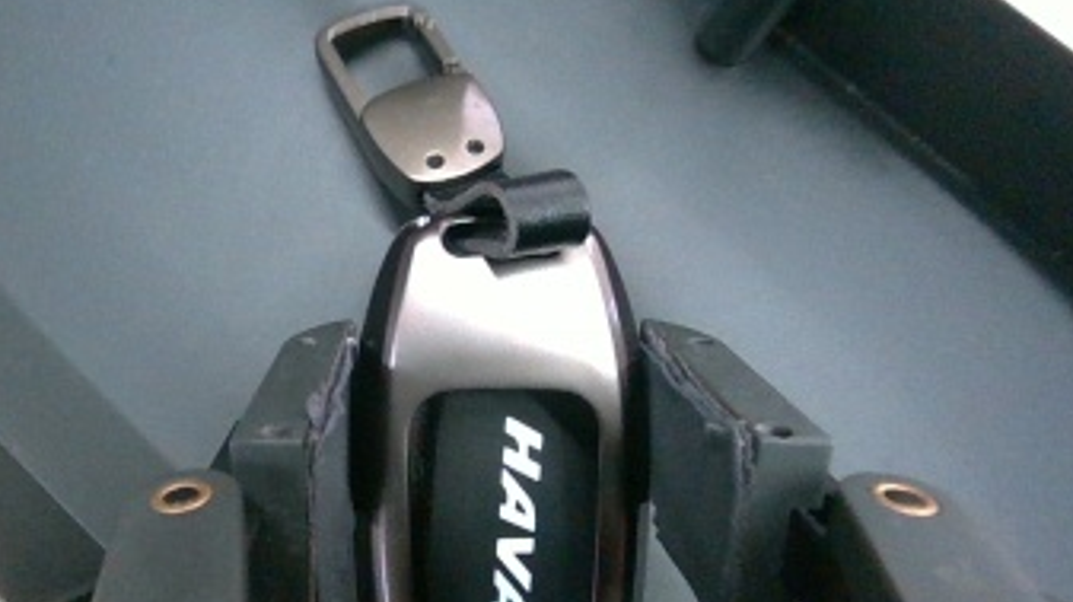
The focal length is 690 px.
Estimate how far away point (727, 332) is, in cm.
12.3
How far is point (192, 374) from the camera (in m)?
0.120
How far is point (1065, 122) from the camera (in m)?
0.107
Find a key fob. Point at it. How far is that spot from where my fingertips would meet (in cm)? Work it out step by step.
Where the fingertips would meet: at (493, 377), depth: about 11.2 cm
Key fob: at (498, 495), depth: about 8.2 cm
Forward = object depth - fingertip depth = 8.2 - 11.2 = -3.0 cm
Right of the fingertips: about -0.2 cm
Down from the fingertips: about 1.2 cm
Straight-line distance = sqrt(forward^2 + right^2 + down^2) = sqrt((-3.0)^2 + (-0.2)^2 + 1.2^2) = 3.2 cm
